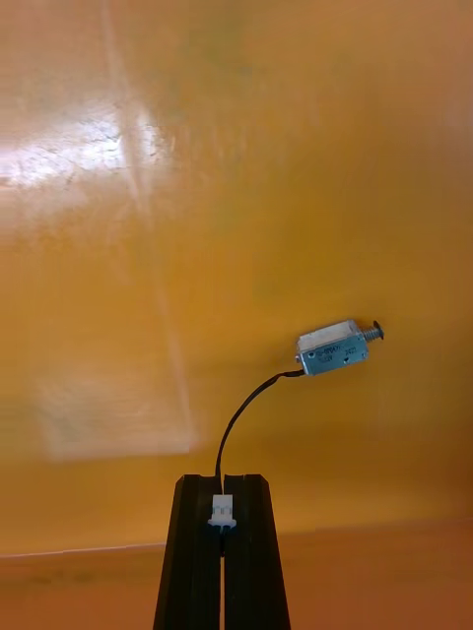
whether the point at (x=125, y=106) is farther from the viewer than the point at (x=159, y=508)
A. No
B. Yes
A
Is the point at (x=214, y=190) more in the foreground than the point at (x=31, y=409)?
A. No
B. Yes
B
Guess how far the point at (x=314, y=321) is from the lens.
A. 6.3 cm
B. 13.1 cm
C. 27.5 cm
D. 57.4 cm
B
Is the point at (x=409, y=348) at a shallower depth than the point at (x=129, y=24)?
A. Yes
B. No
B
